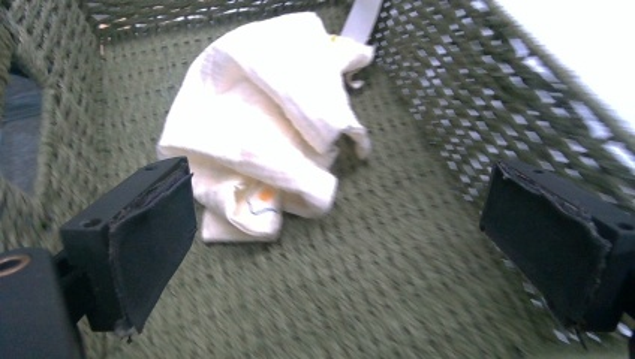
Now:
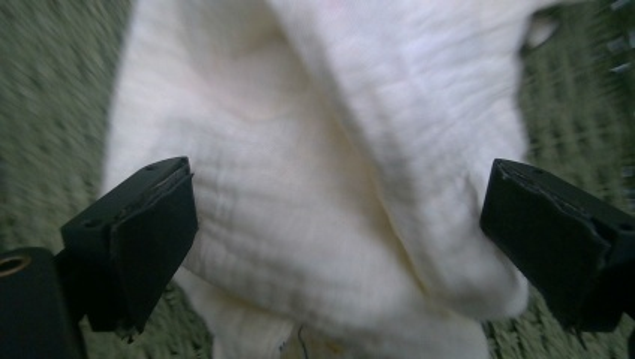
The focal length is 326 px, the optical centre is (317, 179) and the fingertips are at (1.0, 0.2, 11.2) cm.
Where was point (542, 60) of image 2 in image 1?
[367, 97]
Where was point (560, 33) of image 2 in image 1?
[372, 88]
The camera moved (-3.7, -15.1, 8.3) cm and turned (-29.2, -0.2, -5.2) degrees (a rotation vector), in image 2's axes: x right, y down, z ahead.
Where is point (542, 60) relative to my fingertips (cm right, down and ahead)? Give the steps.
In image 1: (367, 97)
Lens distortion: small
With the camera's turn undone = (367, 97) rotated by (29.2, 0.2, 5.2) degrees = (404, -121)
Shift in y = -121 - 60 = -181 px
Pixels from centre = -121 - 179 = -300 px
Depth = (focal length · move down - pixels from centre · move ahead) / shift = (326 · (-15.1) - (-300) · 8.3) / (-181) = (-4922.6 - (-2490)) / (-181) = -2432.6 / (-181) = 13.4 cm
Right of the camera ≈ 9.4 cm
Down from the camera ≈ -5.0 cm
Offset = (right, down, depth) - fingertips = (9.4, -5.0, 13.4) - (1.0, 0.2, 11.2) = (8.4, -5.2, 2.2) cm
Between the fingers? no
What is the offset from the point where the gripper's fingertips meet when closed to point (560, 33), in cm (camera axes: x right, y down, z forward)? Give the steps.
In image 1: (372, 88)
Lens distortion: small
With the camera's turn undone = (372, 88) rotated by (29.2, 0.2, 5.2) degrees = (413, -136)
Shift in y = -136 - 33 = -169 px
Pixels from centre = -136 - 179 = -315 px
Depth = (focal length · move down - pixels from centre · move ahead) / shift = (326 · (-15.1) - (-315) · 8.3) / (-169) = (-4922.6 - (-2614.5)) / (-169) = -2308.1 / (-169) = 13.7 cm
Right of the camera = (x - centre x) · depth / focal length = (560 - 317) · 13.7 / 326 = 10.2 cm
Down from the camera = (y - centre y) · depth / focal length = (33 - 179) · 13.7 / 326 = -6.1 cm
Offset = (right, down, depth) - fingertips = (10.2, -6.1, 13.7) - (1.0, 0.2, 11.2) = (9.2, -6.3, 2.5) cm
Between the fingers? no
